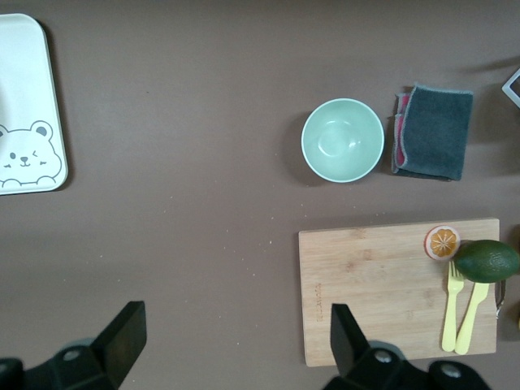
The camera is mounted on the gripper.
Input: Judging by the image, how wide do you think the pale green bowl seen at (342, 136) is? Report lengths in cm.
Output: 11.9 cm
Input: distance from the wooden cutting board seen at (376, 270) to the pale green bowl seen at (342, 136)? Report lengths in cm.
Output: 22.8 cm
Input: From this vantage point, how far off is the pale green bowl seen at (342, 136)? Report lengths in cm.
Output: 49.2 cm
